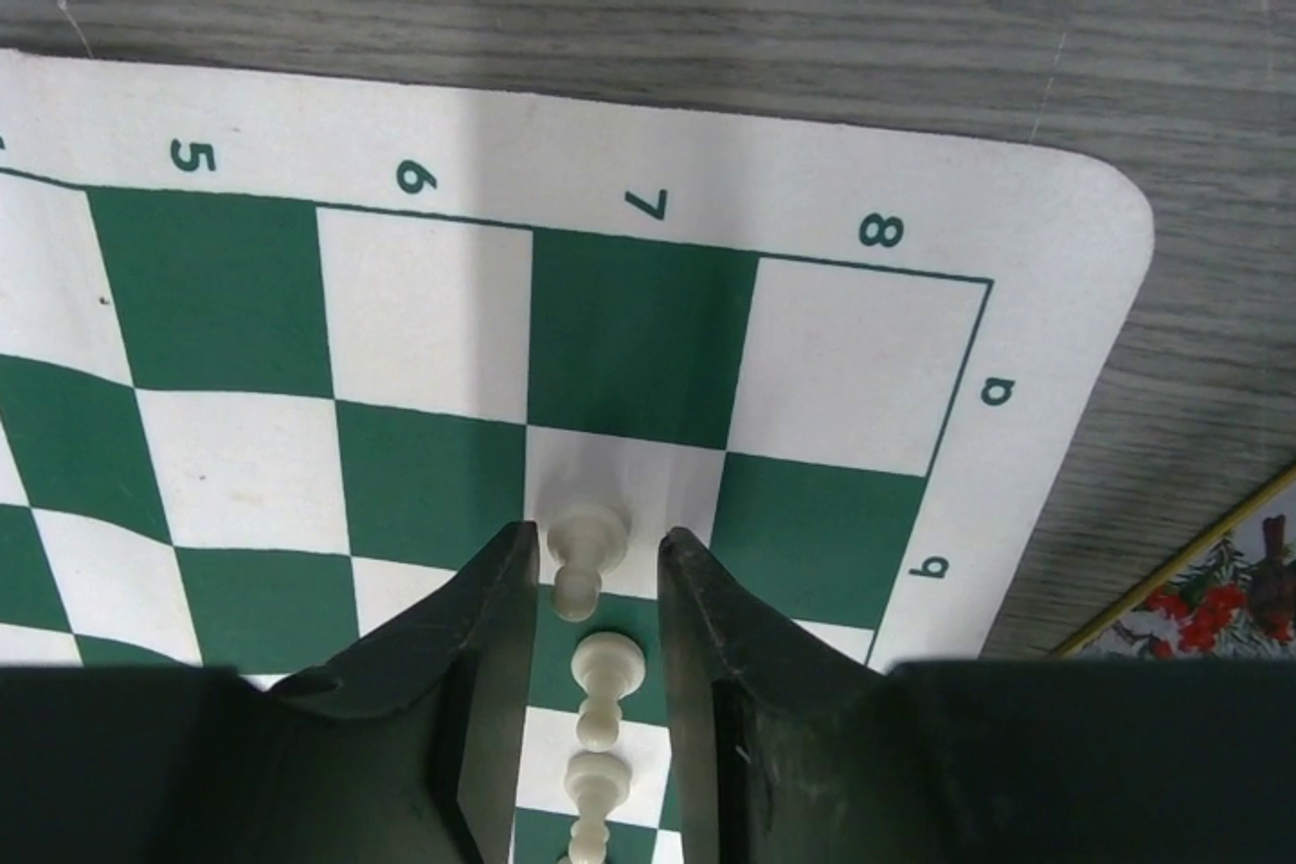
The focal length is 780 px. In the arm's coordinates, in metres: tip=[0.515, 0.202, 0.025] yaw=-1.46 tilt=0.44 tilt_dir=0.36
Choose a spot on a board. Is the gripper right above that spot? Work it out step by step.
Board: pixel (290, 323)
Where the gripper would land: (592, 535)
Gap right in the picture ~ -0.056 m
Gap up in the picture ~ 0.039 m
Picture right, in the arm's axes = (cos(yaw), sin(yaw)) = (cos(-1.46), sin(-1.46)) = (0.111, -0.994)
Picture up, in the arm's axes = (-sin(yaw), cos(yaw)) = (0.994, 0.111)
Move = gap right * picture right + gap up * picture up = -0.056 * (0.111, -0.994) + 0.039 * (0.994, 0.111) = (0.033, 0.060) m
Goal = tip + move = (0.515, 0.202) + (0.033, 0.060) = (0.548, 0.262) m
Length of the move = sqrt(0.033**2 + 0.060**2) = 0.068 m
Lined up (within 0.02 m)? 0.068 >= 0.02, so no
